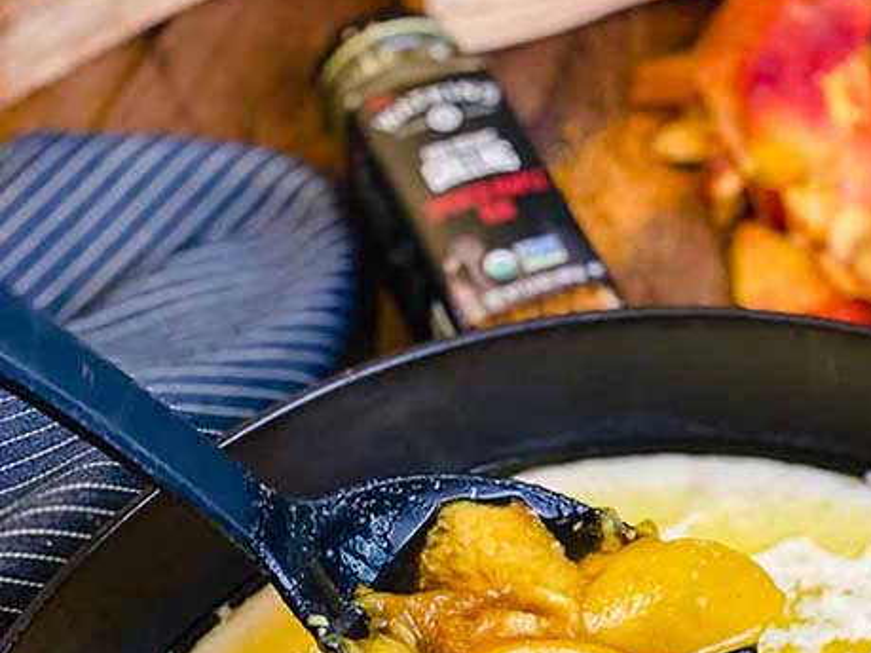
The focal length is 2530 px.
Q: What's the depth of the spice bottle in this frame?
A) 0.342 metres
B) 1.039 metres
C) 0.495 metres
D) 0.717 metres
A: D) 0.717 metres
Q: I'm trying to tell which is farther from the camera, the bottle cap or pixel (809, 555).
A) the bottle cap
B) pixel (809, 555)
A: A) the bottle cap
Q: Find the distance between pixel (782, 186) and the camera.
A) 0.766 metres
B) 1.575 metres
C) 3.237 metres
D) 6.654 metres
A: A) 0.766 metres
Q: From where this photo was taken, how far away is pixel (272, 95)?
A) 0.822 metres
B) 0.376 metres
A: A) 0.822 metres
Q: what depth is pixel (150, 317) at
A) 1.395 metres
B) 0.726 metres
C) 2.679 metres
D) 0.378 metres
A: B) 0.726 metres
